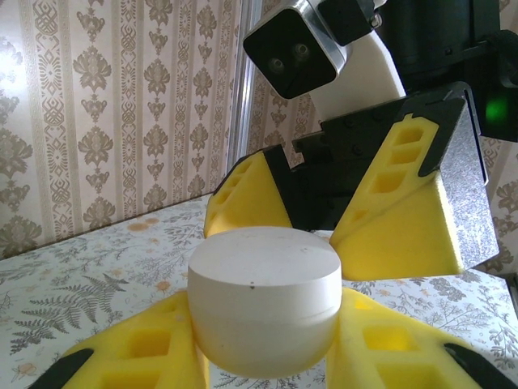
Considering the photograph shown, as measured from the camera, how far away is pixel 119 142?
62.4 cm

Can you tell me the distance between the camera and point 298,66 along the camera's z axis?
0.508 feet

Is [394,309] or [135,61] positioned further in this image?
[135,61]

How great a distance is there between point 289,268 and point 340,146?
115 mm

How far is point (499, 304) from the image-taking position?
529mm

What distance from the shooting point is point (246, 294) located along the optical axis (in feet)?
0.209

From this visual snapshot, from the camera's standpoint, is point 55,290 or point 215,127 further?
point 215,127

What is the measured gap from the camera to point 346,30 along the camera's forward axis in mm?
143

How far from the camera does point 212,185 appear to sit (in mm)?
916

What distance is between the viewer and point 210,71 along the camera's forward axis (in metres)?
0.790

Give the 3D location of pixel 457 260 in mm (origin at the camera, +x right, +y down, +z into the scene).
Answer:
(59, 20, 94)

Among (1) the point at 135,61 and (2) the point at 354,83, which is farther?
(1) the point at 135,61

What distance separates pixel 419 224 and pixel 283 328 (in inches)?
2.10

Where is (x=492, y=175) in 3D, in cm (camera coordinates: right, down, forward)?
(47.6, -4.0, 64.1)

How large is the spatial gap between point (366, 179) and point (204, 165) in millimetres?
786

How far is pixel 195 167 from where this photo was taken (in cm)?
83.5

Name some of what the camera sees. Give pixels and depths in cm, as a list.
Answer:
- charging case (262,299): 6.3 cm

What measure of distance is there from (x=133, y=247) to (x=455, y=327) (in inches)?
21.12
